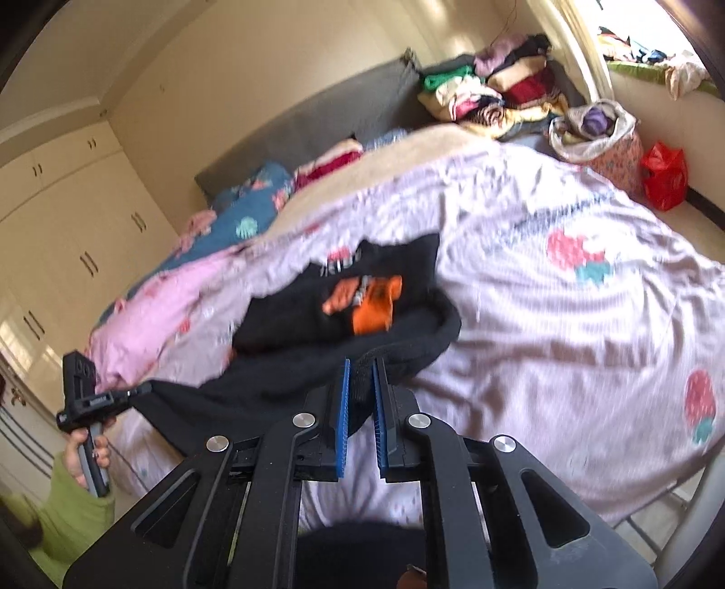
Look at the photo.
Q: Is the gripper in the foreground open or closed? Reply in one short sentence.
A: It is slightly open, with a narrow gap between its two fingertips.
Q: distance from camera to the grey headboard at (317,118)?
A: 182 cm
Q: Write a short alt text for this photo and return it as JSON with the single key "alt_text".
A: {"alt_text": "Wide-angle view of a bedroom with a black garment spread on a bed and a gripper in the foreground"}
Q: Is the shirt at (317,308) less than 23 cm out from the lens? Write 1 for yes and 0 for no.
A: 0
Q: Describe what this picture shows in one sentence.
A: A black garment with an orange print lies on a bed with a pale strawberry-print cover, while a hand at the left holds a black gripping tool at the garment's edge and another gripper reaches in from the bottom.
